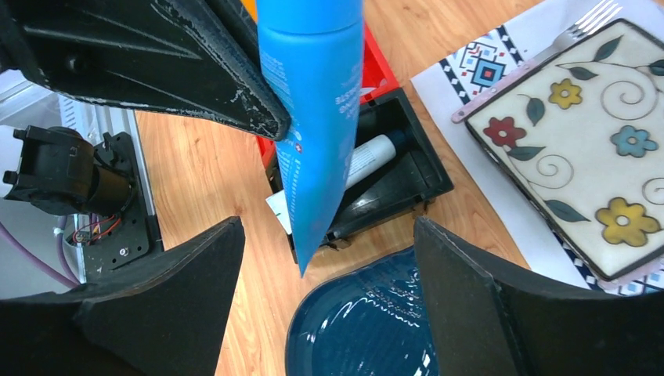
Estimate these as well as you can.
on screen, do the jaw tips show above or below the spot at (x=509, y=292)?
above

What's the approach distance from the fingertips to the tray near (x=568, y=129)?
roughly 19.6 cm

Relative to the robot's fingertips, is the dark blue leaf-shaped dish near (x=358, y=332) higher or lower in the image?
lower

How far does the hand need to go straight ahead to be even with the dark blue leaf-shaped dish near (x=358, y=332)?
roughly 2.4 cm

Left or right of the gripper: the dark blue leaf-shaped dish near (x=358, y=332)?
right

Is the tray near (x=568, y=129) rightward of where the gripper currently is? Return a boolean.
true

